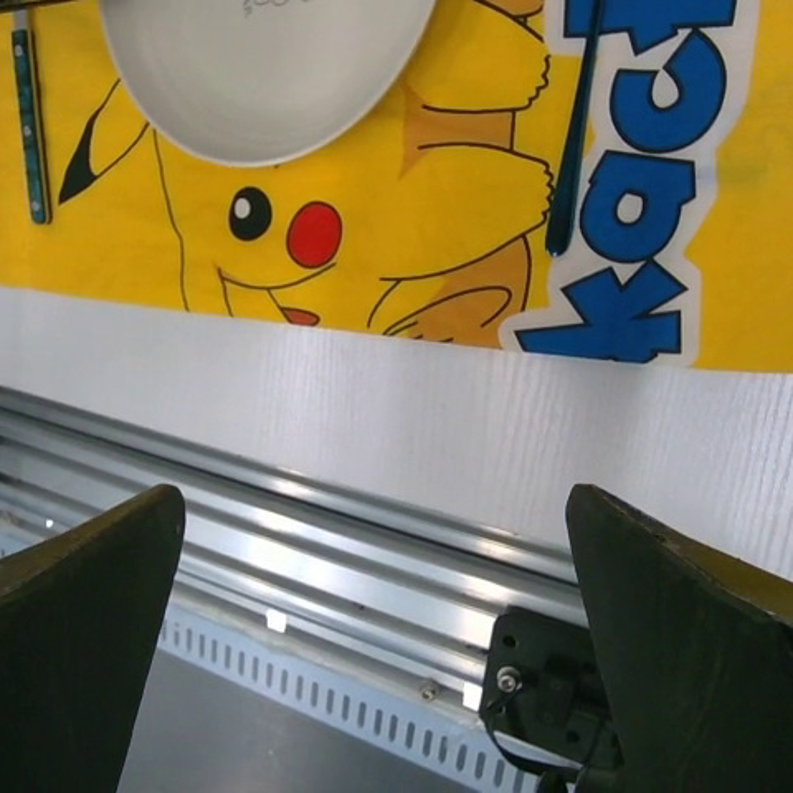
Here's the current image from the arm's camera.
What lateral correction lines the TCP up with the plate at column 251, row 83? In mm, please. Reply in plain English.

Laterally, the plate at column 251, row 83 lies away from the gripper tips by 67 mm to the left.

Which side of the fingers is the blue-handled utensil at column 23, row 58 on, and how far over? In mm, please. Reply in plain English.

The arm's lateral step to align the jaws with the blue-handled utensil at column 23, row 58 is 218 mm to the left.

how far ahead of the gripper tips is the blue-handled utensil at column 23, row 58 along its axis
In mm, please. Reply in plain English.

Ignoring sideways offset, the blue-handled utensil at column 23, row 58 is ahead of the fingertips along the tool axis by 330 mm.

